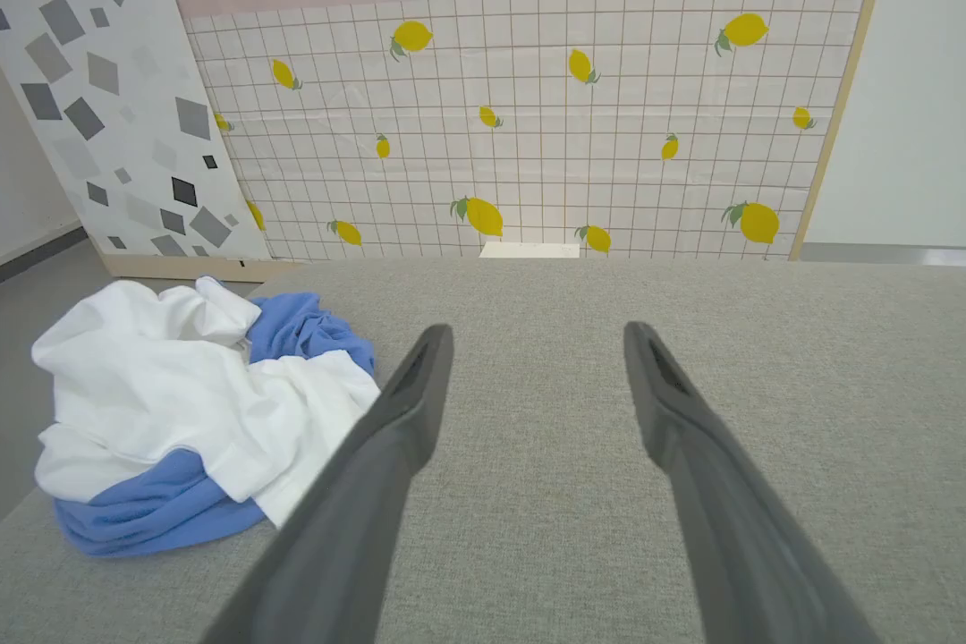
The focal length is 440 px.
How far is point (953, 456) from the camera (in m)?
0.23
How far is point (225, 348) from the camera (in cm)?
25.5
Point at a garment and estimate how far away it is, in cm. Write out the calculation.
Pixel: (168, 511)
Opposite edges: (76, 546), (217, 486)
Apparent size = √((217 - 76)² + (546 - 486)²) = 153 px
Actual size ≈ 8.0 cm
Distance = focal length · actual size / apparent size = 440 · 8.0 / 153 = 23.0 cm
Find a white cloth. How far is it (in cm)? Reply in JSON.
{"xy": [160, 390], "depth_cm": 24.0}
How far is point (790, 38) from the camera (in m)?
0.73
